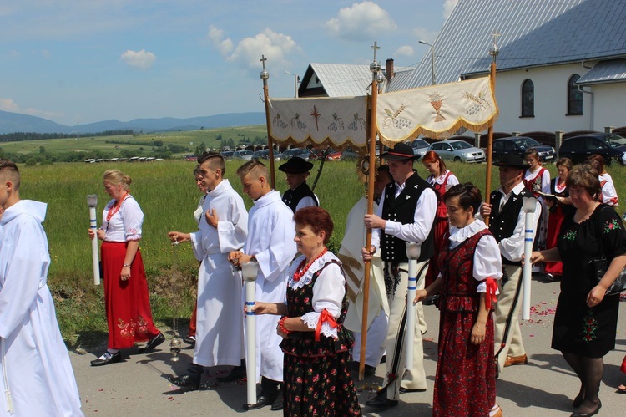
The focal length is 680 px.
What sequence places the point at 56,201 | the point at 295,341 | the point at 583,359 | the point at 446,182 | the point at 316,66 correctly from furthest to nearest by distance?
the point at 316,66, the point at 56,201, the point at 446,182, the point at 583,359, the point at 295,341

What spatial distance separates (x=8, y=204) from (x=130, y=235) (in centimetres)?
228

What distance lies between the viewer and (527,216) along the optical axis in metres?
5.56

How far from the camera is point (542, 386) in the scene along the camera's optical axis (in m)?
5.79

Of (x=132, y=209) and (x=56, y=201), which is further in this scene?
(x=56, y=201)

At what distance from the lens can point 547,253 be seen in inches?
211

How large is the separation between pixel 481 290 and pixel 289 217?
182 cm

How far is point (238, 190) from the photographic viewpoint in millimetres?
17500

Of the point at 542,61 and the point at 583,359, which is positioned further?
the point at 542,61

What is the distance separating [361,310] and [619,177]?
16805 mm

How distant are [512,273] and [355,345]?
1.61 metres

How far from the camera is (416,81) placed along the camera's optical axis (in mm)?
49281

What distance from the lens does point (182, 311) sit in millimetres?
8523

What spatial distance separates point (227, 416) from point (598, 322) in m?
2.91

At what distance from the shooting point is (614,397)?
5492mm

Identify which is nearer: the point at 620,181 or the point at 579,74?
the point at 620,181

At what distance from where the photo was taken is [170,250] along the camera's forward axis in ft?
33.9

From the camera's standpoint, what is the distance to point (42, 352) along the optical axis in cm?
442

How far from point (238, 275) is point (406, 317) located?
6.07ft

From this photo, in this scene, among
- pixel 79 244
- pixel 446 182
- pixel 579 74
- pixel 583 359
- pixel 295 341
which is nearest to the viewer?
pixel 295 341

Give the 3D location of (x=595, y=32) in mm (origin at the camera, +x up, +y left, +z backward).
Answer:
(10084, -16177, -38844)

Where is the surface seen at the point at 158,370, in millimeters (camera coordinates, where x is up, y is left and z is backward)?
(-1562, 1493, -6543)

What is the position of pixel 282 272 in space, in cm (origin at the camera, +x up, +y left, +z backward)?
(-54, 25, -567)
